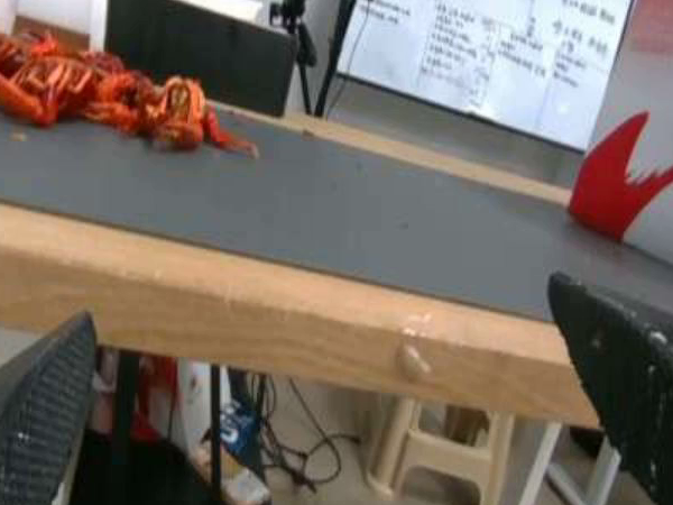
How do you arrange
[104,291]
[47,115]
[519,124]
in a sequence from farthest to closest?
[519,124] → [47,115] → [104,291]

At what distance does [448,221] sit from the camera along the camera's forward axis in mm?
404

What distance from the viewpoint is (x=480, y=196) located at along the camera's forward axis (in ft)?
1.875

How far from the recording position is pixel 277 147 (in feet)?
1.575

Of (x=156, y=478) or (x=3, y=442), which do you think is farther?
(x=156, y=478)

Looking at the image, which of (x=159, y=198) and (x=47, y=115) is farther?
(x=47, y=115)

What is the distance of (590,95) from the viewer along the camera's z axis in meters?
3.112

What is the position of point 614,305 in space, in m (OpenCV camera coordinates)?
(0.050, 0.007, 0.105)

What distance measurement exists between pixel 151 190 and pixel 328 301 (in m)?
0.105

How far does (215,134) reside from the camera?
0.395 m

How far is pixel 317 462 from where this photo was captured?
154.4 centimetres

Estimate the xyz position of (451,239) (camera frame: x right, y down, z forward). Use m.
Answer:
(0.071, -0.006, 0.354)

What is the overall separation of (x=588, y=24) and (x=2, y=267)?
128.96 inches

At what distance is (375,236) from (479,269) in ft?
0.194

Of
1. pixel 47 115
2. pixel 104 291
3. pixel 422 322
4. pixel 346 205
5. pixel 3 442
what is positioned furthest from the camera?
pixel 346 205

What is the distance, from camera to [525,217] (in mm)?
543

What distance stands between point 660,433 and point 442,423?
1653 mm

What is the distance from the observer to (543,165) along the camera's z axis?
134.42 inches

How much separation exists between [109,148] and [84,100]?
0.053 m

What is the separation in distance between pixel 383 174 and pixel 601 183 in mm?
254

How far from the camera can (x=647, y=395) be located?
0.095 m

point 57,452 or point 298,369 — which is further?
point 298,369

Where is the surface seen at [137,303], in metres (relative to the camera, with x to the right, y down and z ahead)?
(-0.068, 0.013, 0.180)
